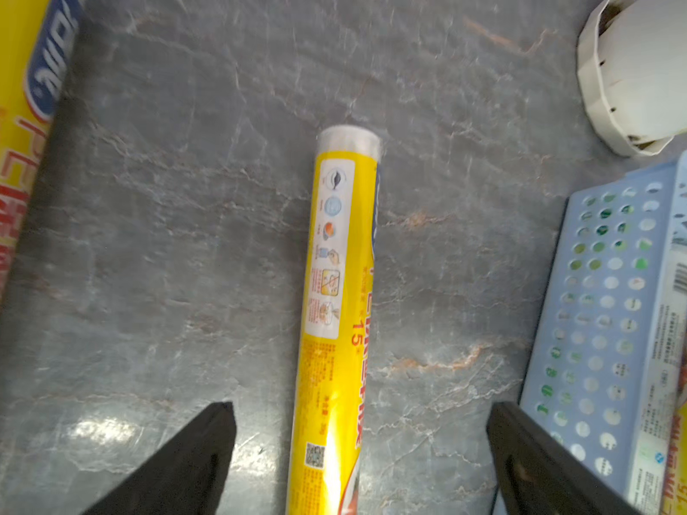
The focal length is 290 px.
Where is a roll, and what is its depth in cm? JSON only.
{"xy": [342, 290], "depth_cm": 15.3}
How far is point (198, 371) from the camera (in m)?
0.162
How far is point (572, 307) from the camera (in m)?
0.243
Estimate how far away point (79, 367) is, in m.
0.142
